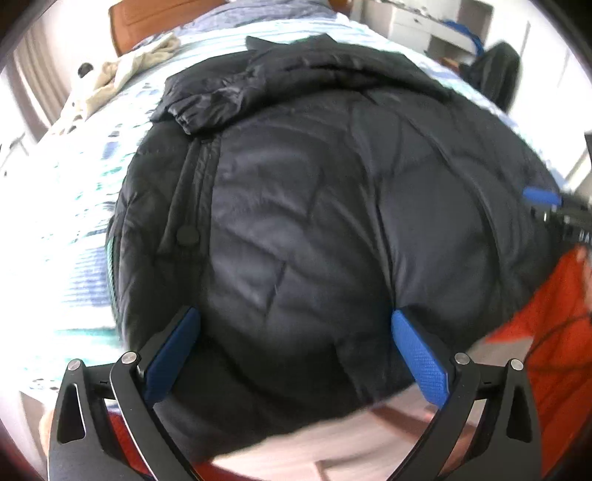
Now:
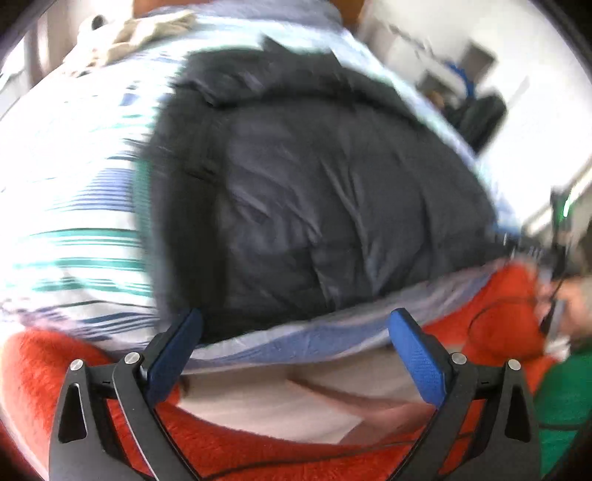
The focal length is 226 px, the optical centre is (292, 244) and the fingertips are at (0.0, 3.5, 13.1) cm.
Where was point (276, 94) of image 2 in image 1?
[265, 102]
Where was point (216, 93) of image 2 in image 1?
[191, 120]
